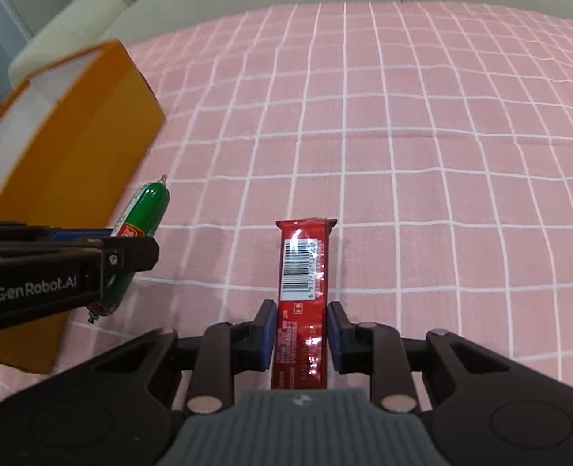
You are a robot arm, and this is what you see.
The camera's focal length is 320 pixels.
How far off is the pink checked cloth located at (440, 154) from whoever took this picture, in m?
Roughly 0.231 m from the viewpoint.
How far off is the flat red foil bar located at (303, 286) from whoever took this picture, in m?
Roughly 0.143 m from the viewpoint.
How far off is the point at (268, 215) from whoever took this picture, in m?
Roughly 0.241 m from the viewpoint.
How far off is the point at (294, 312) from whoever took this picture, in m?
Roughly 0.137 m from the viewpoint.
